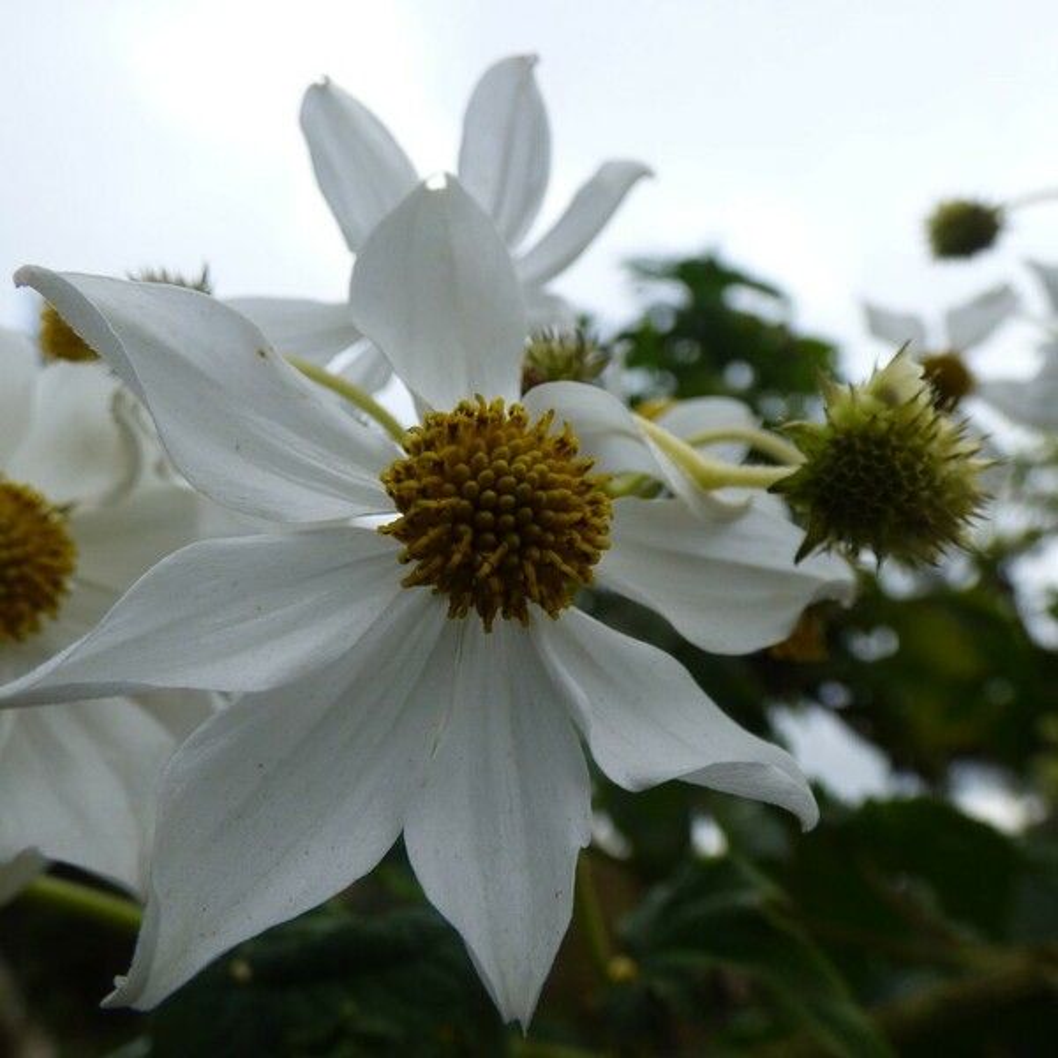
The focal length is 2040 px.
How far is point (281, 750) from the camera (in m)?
0.136
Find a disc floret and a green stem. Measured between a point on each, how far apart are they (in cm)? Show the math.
Disc floret: pixel (498, 510), depth ≈ 14.8 cm
Green stem: pixel (709, 466), depth ≈ 14.8 cm
Gap in the image plane ≈ 1.6 cm
Depth gap = 14.8 - 14.8 = 0.0 cm
Distance = √(gap in the image plane² + depth gap²) = √(1.6² + 0.0²) = 1.6 cm
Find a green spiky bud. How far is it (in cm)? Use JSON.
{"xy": [886, 471], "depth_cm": 14.4}
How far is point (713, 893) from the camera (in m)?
0.190
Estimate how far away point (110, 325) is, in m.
0.127
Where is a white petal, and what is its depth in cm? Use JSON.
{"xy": [288, 799], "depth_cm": 13.5}
